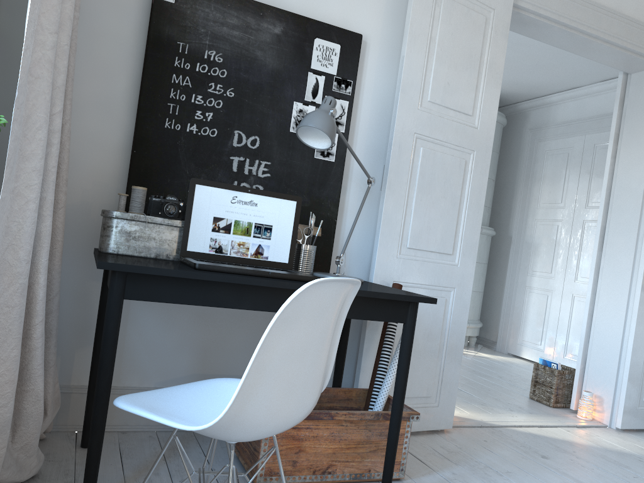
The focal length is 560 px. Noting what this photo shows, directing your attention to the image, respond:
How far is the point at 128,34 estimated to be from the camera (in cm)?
229

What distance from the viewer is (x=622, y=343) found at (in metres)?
3.55

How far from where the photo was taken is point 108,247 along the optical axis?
1.97 metres

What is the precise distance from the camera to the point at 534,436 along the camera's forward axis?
3112mm

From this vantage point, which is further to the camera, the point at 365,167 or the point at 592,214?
the point at 592,214

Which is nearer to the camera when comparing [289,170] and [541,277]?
[289,170]

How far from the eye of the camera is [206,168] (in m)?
2.39

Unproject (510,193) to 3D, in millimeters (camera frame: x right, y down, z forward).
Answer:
(2168, -672, 6419)

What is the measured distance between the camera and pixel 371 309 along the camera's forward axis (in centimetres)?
199

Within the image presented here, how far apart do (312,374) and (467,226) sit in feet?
5.88

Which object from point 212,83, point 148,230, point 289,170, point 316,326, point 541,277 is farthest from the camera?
point 541,277

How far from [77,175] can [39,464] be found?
3.61 feet

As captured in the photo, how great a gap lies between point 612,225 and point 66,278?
10.9 feet

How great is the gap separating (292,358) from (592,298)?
10.4 feet

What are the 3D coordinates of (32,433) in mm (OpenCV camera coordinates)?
(-874, 547, 1683)

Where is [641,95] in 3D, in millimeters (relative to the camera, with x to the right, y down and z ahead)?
(2083, -1019, 3632)

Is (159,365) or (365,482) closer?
(365,482)

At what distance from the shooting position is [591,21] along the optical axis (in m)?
3.22

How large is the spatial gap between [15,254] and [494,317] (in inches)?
225

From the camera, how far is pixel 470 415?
10.9 ft

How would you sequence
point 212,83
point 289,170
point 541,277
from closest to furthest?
point 212,83, point 289,170, point 541,277

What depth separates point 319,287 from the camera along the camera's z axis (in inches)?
48.8

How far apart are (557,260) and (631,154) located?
211cm
